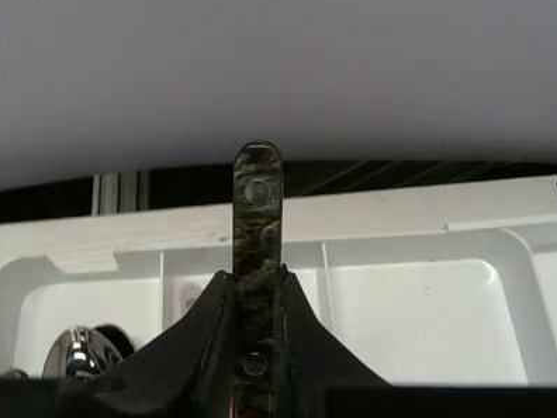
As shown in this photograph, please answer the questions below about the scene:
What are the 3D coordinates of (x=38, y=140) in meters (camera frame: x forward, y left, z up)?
(0.281, 0.122, 0.035)

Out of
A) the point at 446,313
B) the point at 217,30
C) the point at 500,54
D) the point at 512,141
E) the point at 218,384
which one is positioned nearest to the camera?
the point at 218,384

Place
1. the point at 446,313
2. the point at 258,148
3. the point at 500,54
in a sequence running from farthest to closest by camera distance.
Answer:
the point at 446,313, the point at 500,54, the point at 258,148

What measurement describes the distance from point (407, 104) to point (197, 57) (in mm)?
109

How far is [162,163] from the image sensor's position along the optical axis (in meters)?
0.319

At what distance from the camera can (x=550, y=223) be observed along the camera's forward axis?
281mm

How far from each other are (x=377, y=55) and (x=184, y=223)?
14.0 cm

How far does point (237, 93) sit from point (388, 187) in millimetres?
124

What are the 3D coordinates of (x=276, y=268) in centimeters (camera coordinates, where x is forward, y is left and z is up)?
(13.9, 0.1, -1.5)

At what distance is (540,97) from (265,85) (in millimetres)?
143

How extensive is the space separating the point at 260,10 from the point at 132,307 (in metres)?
0.161

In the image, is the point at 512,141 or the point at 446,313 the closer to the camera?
the point at 446,313

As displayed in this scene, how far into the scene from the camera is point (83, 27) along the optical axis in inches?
8.45

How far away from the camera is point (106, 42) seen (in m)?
0.224

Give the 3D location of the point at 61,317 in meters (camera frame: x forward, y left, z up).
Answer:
(0.282, 0.112, -0.056)

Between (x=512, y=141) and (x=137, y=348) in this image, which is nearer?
(x=137, y=348)

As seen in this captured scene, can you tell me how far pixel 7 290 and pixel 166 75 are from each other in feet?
0.438

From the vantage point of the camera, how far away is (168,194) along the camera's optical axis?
32.8cm

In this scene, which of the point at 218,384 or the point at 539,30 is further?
the point at 539,30

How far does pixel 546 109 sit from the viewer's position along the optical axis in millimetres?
292

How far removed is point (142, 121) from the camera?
27.7cm

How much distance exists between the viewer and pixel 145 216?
312mm

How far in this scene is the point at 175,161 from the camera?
0.317 metres
